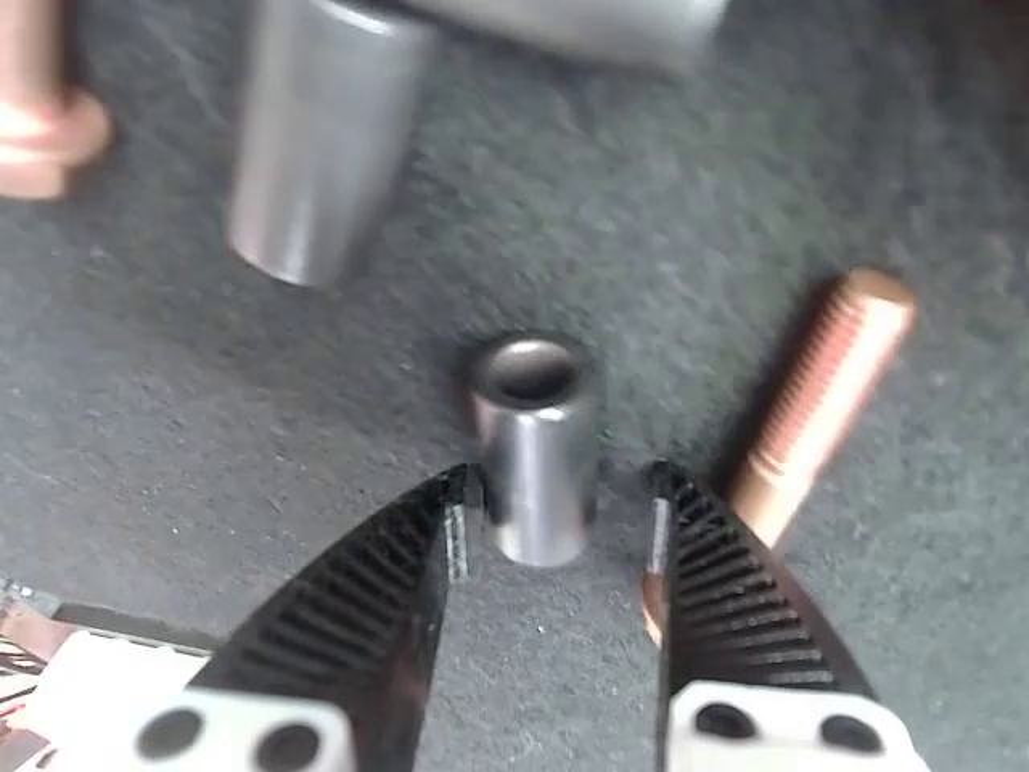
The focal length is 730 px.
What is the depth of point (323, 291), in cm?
11.9
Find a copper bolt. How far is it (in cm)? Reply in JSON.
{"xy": [819, 402], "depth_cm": 10.8}
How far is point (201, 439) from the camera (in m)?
0.149
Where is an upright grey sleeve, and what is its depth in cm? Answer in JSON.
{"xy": [532, 443], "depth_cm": 11.4}
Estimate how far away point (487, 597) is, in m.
0.167
